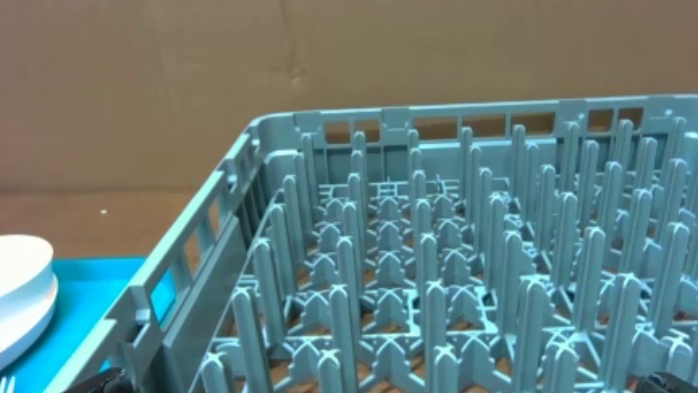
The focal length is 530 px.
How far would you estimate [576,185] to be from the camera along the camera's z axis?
535 mm

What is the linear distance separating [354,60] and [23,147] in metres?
0.42

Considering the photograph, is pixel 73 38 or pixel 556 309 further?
pixel 73 38

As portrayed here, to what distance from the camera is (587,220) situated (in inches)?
19.39

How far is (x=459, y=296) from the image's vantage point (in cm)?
37.7

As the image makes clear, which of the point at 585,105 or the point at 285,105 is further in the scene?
the point at 285,105

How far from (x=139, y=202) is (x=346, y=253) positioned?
1.087ft

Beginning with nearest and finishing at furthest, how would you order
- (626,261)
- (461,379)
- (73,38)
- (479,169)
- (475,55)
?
1. (461,379)
2. (626,261)
3. (479,169)
4. (475,55)
5. (73,38)

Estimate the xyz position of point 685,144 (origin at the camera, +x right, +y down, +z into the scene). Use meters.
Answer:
(0.359, -0.055, 0.532)

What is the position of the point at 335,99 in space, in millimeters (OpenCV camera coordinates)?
(-14, -109, 595)

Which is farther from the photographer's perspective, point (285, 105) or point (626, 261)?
point (285, 105)

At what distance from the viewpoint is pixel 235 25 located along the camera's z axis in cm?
57.5

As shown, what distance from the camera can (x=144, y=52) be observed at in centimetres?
60.0

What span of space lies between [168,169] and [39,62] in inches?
7.15

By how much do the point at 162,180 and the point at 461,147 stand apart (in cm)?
36.7

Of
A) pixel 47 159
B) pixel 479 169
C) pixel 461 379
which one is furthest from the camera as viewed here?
pixel 47 159

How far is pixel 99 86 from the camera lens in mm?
623

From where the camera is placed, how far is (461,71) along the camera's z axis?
1.852 feet

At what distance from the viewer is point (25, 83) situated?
633 mm

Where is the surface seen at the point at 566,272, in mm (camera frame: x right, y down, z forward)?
(167, 58, 391)

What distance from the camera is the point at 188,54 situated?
1.950 ft

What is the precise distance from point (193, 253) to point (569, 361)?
0.28m

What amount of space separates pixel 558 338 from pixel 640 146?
11.64 inches
